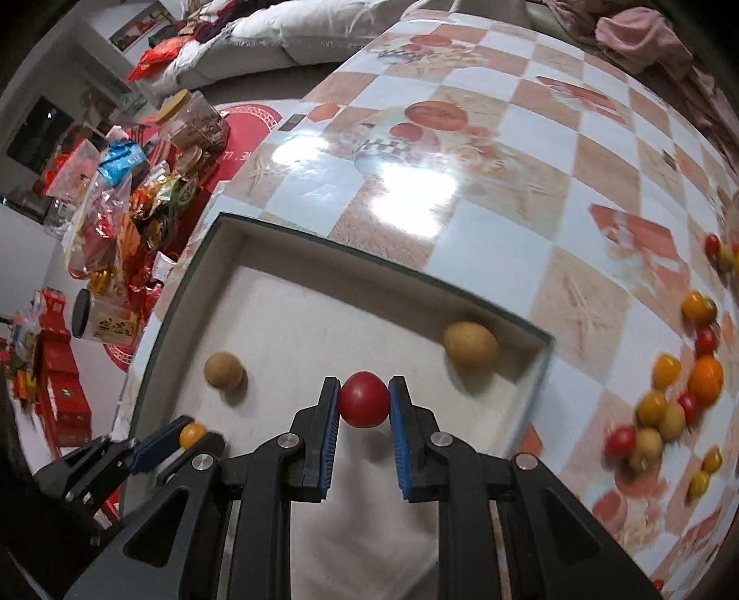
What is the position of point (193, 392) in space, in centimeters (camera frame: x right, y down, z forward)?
(-12.3, 5.7, 17.5)

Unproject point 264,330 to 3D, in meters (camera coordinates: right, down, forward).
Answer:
(-0.062, 0.010, 0.172)

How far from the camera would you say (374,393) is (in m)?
0.11

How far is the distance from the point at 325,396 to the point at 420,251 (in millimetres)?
102

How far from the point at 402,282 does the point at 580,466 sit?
15.0 cm

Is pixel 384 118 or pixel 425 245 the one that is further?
pixel 384 118

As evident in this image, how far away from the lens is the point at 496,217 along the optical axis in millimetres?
154

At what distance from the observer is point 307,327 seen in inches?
6.49

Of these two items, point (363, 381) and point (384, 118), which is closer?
point (363, 381)

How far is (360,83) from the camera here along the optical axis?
213 millimetres

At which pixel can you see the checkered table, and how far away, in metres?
(508, 185), 0.156 metres

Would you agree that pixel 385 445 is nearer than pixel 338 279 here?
Yes

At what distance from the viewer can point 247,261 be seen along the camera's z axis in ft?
0.62

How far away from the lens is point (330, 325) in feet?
0.53

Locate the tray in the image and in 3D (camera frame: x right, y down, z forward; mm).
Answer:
(324, 245), at (-20, -36, 143)

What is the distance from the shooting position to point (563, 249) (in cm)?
13.9

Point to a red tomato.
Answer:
[364,405]

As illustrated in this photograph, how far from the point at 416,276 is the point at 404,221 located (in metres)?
0.06

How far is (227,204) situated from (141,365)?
6.68 inches

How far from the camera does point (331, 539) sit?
0.420 feet
